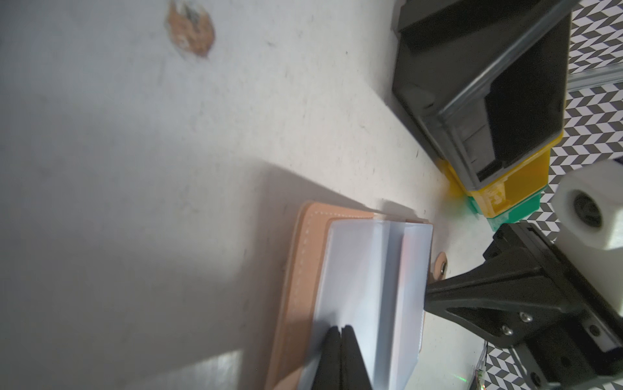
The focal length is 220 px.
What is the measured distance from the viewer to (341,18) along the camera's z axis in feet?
0.29

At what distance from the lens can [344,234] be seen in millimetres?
89

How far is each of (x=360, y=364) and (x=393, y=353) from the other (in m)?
0.07

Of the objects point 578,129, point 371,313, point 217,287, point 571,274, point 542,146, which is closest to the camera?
point 217,287

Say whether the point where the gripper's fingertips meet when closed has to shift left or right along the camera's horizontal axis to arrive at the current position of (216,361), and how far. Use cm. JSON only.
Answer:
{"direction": "left", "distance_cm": 3.2}

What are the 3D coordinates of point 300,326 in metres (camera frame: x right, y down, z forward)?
(-0.009, 0.038, 0.074)

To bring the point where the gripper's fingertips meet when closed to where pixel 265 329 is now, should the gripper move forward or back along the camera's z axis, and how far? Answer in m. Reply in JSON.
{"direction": "back", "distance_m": 0.022}

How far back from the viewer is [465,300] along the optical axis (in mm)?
156

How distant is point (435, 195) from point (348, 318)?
0.14 m

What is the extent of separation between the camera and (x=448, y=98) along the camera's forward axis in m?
0.10

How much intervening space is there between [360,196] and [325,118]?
0.04 meters

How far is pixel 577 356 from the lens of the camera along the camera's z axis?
0.14m

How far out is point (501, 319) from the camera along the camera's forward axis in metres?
0.16

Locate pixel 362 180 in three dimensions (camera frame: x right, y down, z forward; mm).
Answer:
(18, -12, 108)

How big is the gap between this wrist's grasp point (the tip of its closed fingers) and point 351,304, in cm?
1.5

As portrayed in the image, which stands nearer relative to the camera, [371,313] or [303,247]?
[303,247]

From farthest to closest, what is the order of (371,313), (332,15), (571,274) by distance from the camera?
(571,274)
(371,313)
(332,15)

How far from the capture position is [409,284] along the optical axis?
14.3 cm

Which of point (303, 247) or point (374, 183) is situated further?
point (374, 183)

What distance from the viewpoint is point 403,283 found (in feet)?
0.45

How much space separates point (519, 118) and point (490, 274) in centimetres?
12.1

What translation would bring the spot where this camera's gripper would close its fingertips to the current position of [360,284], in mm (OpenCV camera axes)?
(15, -16, 8)

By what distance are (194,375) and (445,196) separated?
22.4 centimetres

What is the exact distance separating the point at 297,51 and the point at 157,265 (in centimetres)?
7.4

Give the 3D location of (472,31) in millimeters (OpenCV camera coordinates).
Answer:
(68, -77, 102)

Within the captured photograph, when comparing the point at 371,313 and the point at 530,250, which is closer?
the point at 371,313

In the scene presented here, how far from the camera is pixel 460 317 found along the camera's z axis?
0.17m
